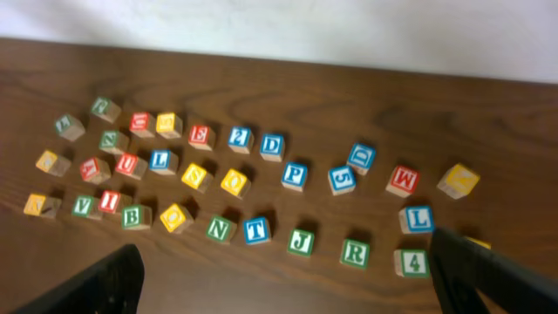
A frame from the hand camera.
<question>Vertically in the frame, which direction is the yellow-lettered cube at 235,183 from the green-faced block at 301,242: down or up?</question>
<answer>up</answer>
<question>which direction does the yellow-lettered cube at 235,183 need to go to line up with the gripper, right or left as seen in the picture?</question>
<answer>right</answer>
<question>which way sideways does the green-faced block at 301,242 need to go in the picture to line up with the gripper?</question>
<answer>left</answer>
<question>Will the fingertips stop short of the green-faced block at 301,242 if the gripper is pushed forward 12 centimeters? (yes/no)</question>
<answer>yes</answer>
